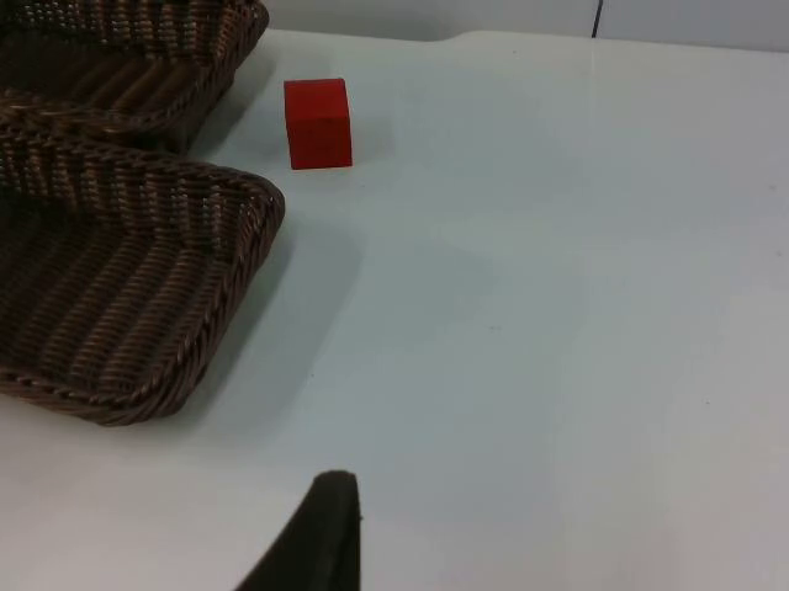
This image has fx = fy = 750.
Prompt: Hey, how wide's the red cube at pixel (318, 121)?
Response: It measures about 47 mm.

